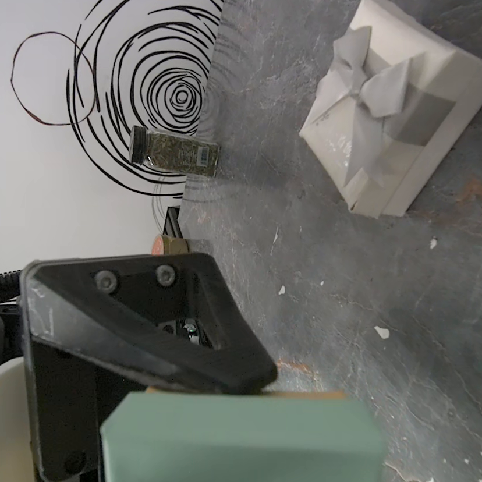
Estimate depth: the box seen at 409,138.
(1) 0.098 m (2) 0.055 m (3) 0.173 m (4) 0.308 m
3
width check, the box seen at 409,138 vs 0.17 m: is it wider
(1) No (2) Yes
1
